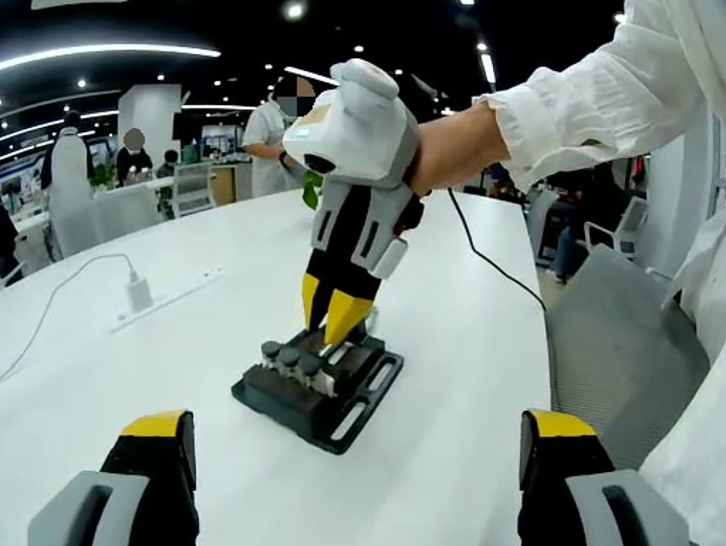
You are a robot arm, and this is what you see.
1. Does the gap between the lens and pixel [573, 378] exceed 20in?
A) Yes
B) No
B
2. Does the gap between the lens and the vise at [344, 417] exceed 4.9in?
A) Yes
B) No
A
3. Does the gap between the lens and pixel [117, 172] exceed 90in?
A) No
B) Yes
B
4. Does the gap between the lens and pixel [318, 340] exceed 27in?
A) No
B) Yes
A
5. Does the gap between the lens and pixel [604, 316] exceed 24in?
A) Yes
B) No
B
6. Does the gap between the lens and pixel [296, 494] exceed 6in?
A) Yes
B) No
A
